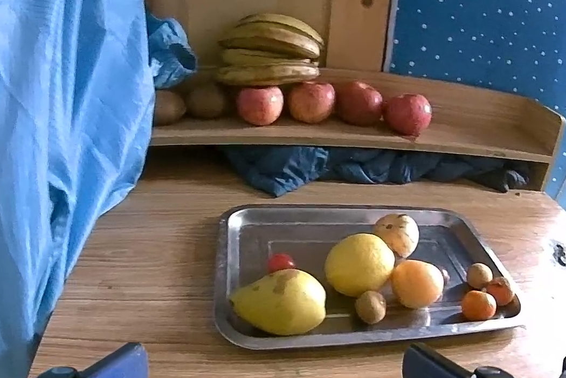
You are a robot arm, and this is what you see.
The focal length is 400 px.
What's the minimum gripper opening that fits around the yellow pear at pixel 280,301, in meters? 0.066m.
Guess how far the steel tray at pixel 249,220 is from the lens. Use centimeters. 44.8cm.
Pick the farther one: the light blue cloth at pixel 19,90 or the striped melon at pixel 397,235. The striped melon.
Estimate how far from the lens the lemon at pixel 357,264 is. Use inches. 13.2in.
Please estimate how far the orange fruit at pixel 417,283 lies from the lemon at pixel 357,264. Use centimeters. 5.6cm.
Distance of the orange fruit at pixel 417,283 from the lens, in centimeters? 33.2cm.
